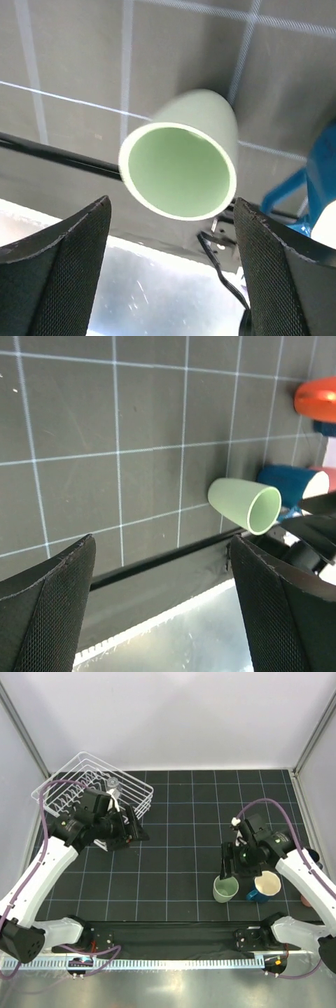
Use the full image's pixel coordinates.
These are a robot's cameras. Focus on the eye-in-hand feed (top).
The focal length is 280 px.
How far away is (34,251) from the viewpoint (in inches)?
2.93

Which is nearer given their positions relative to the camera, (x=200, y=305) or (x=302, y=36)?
(x=302, y=36)

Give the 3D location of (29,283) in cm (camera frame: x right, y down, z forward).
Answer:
(-3.3, 2.7, 6.5)

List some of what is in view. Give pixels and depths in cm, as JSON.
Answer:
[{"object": "pale green cup", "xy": [180, 164], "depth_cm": 24.1}]

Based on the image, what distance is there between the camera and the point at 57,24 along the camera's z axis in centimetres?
26.2

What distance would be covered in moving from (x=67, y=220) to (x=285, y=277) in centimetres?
8.0

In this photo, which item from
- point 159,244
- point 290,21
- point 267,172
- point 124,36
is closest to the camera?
point 290,21

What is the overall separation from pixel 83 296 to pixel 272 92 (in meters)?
0.213

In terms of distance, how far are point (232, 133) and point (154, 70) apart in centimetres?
10.7

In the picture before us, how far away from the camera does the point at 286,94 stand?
232mm

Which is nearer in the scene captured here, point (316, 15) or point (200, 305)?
point (316, 15)

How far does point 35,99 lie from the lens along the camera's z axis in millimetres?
319

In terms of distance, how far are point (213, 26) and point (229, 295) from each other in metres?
0.358

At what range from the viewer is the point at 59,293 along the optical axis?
3.20 inches

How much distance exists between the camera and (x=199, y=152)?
26.5cm

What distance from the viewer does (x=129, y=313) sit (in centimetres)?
52.2

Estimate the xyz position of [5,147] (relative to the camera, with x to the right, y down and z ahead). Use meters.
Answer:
(-0.222, -0.028, 0.379)

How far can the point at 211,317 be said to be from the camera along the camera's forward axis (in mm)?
447
